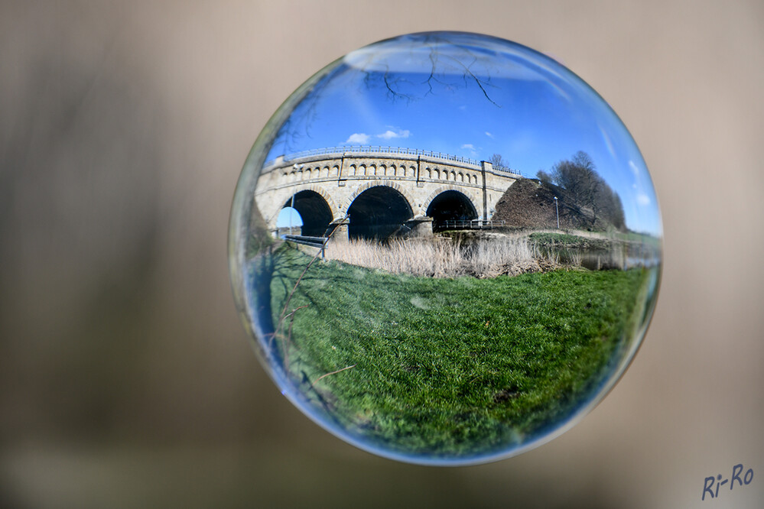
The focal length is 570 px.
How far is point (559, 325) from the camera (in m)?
0.113
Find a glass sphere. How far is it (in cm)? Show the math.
Position in the image: (446, 249)
Edges: (342, 59), (550, 439)
Size in the image = √((550 - 342)² + (439 - 59)²) = 433 px
Real size ≈ 8.0 cm
Distance = focal length × real size / size in the image = 570 × 8.0 / 433 = 10.5 cm
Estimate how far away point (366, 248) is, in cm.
10.6
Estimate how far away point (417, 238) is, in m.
0.105
